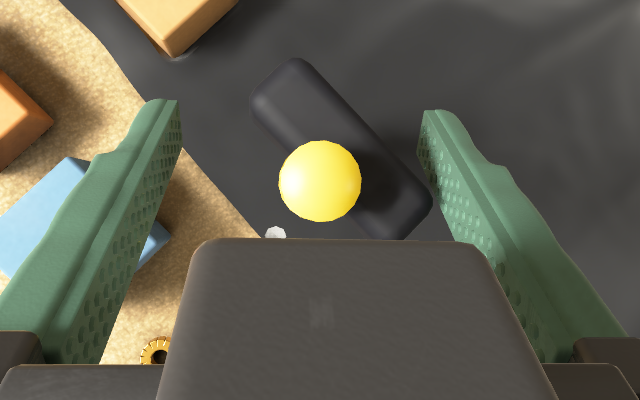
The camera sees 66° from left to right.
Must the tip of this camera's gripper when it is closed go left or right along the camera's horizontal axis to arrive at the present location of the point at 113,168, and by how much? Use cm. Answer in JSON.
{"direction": "left", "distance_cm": 4.5}

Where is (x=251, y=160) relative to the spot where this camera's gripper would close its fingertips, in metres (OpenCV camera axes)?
(-0.047, -0.006, 0.211)

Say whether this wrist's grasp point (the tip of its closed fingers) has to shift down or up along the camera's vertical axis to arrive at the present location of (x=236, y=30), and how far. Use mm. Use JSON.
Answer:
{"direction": "up", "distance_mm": 106}

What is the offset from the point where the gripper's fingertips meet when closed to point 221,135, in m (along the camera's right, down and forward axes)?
(-0.070, -0.025, 0.210)

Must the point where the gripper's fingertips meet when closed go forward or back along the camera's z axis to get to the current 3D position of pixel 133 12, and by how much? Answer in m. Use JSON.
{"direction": "forward", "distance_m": 0.165}

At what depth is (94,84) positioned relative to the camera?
14.51 inches

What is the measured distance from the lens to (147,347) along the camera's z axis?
1.197 feet

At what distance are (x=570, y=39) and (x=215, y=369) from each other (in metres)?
0.451

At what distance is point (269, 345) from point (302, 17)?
376 mm

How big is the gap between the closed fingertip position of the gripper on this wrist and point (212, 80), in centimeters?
22.9

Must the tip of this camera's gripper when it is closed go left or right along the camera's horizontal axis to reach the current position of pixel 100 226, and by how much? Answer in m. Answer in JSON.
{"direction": "left", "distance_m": 0.040}

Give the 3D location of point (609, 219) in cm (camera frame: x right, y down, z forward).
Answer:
(25.3, 1.7, 42.7)

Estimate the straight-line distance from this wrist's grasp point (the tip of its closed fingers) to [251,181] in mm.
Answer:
218

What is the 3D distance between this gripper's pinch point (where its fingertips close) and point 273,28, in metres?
0.239

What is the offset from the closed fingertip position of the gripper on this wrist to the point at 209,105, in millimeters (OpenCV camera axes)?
(-78, -47, 204)

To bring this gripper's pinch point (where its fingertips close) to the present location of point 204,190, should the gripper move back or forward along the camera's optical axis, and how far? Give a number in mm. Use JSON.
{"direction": "forward", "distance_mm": 213}

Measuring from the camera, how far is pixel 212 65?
374mm

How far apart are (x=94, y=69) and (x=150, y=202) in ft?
0.950

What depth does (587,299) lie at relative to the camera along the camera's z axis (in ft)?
0.302

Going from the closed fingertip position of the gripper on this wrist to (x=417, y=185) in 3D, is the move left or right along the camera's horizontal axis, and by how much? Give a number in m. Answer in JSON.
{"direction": "right", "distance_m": 0.033}
